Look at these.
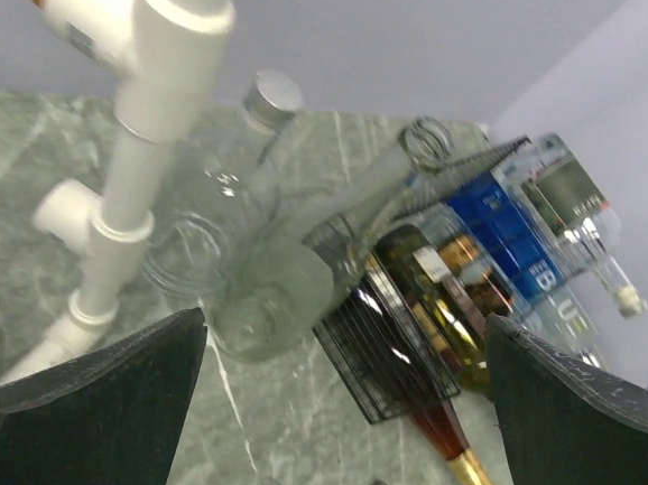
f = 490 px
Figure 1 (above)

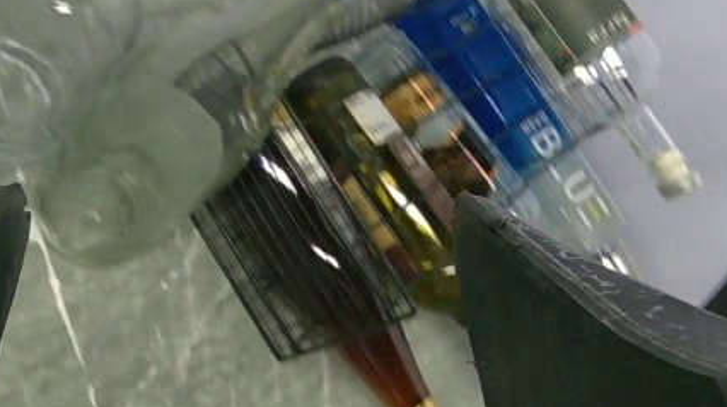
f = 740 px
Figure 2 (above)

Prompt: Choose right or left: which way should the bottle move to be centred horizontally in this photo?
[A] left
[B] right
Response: [B] right

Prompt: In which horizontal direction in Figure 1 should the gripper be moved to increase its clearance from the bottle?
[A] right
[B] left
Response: [A] right

